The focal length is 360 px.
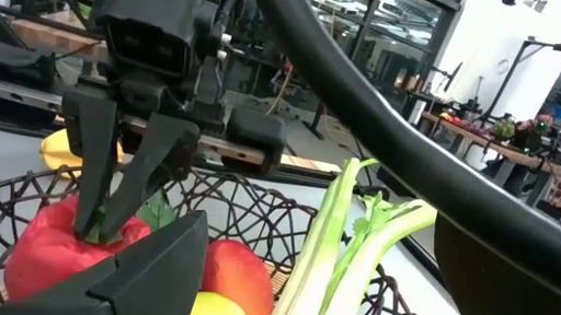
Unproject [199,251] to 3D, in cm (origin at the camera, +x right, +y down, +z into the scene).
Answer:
(-2.2, 2.6, 9.8)

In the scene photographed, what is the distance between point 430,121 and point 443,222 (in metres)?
4.045

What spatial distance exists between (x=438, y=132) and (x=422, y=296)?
3.673 meters

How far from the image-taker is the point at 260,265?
313 millimetres

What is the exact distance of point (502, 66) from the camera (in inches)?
184.74

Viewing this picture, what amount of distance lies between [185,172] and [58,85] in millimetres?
93

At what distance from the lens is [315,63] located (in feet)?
0.179

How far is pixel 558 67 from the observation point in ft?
11.872

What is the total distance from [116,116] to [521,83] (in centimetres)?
457.9

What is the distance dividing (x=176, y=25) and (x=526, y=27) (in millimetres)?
5637

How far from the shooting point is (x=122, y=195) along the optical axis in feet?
0.634

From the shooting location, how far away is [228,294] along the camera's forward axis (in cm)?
28.0

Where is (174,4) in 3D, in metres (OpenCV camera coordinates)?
(-0.057, -0.082, 0.195)

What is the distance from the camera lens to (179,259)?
0.084 m

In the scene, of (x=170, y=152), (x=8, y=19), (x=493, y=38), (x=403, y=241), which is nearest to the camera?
(x=170, y=152)

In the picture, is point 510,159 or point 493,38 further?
point 493,38

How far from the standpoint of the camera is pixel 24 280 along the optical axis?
0.577ft

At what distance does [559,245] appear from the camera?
4.5 centimetres

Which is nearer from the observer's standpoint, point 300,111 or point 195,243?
point 195,243

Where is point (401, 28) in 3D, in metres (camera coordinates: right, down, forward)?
(1.788, -1.898, 5.211)

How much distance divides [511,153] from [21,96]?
11.093 ft

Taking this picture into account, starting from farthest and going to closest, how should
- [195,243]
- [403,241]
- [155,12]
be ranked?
1. [403,241]
2. [155,12]
3. [195,243]

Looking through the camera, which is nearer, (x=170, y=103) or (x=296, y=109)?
(x=170, y=103)
